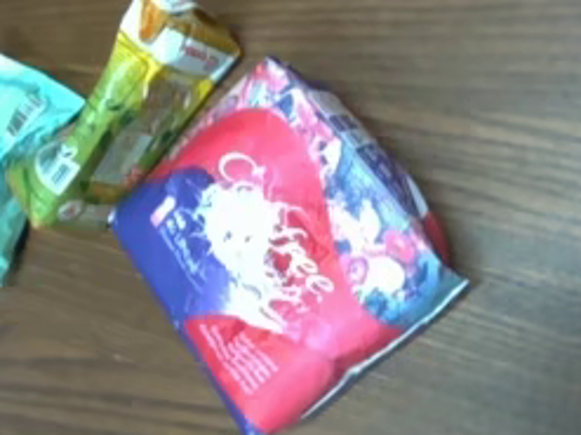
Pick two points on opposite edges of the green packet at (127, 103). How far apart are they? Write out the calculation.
True size ≈ 14.0 cm
Edge pixels: (32, 226), (200, 10)
Apparent size = sqrt((200 - 32)^2 + (226 - 10)^2) = 274 px
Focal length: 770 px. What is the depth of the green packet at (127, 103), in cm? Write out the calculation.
Distance = focal length * true size / apparent size = 770 * 14.0 / 274 = 39.3 cm
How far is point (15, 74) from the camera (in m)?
0.46
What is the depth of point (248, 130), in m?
0.34
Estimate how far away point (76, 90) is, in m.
0.46
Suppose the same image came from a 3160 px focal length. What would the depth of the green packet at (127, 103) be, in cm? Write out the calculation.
Distance = focal length * true size / apparent size = 3160 * 14.0 / 274 = 161.5 cm
